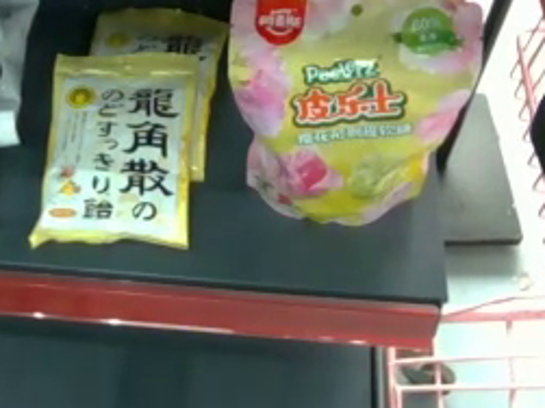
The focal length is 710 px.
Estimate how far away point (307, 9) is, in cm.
49.3
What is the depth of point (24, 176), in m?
0.640
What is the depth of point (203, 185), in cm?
63.8
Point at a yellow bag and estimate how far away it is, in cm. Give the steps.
Pixel: (118, 150)
Endpoints: (48, 141), (190, 161)
Span in the image = √((190 − 48)² + (161 − 141)²) = 143 px
Physical span ≈ 12.7 cm
Depth = focal length × physical span / span in the image = 710 × 12.7 / 143 = 63.1 cm
